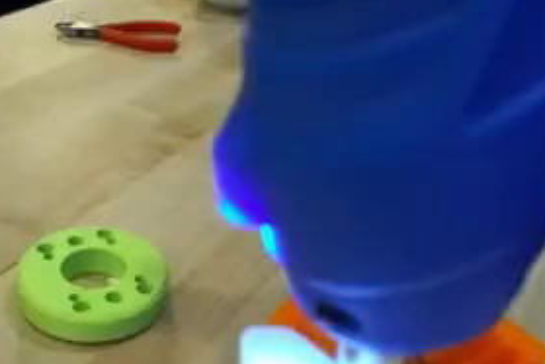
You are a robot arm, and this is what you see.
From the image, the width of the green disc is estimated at 8.5 centimetres.
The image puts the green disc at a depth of 43.7 centimetres.
